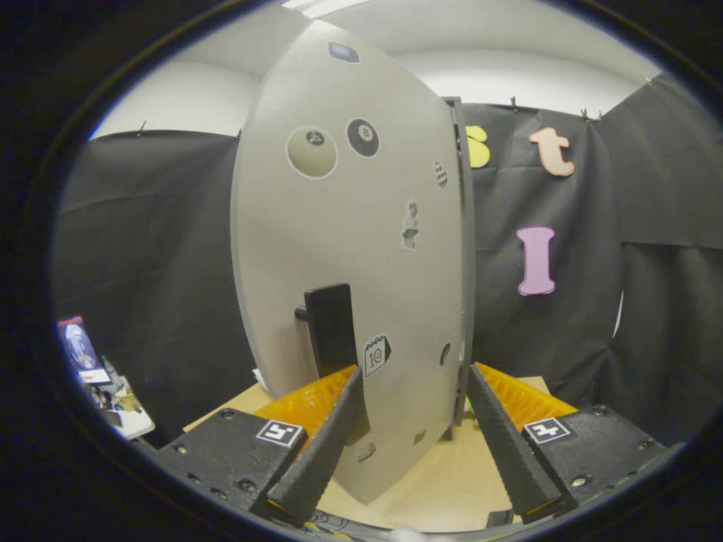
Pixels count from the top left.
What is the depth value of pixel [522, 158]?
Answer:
approx. 0.766 m
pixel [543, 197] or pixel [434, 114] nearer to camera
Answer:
pixel [434, 114]
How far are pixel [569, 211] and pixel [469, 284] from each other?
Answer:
approx. 0.786 m
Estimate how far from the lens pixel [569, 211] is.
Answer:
approx. 0.711 m
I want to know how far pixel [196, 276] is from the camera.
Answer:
approx. 1.106 m
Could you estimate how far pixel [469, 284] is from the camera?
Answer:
approx. 0.394 m
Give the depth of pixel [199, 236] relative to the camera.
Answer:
approx. 1.114 m
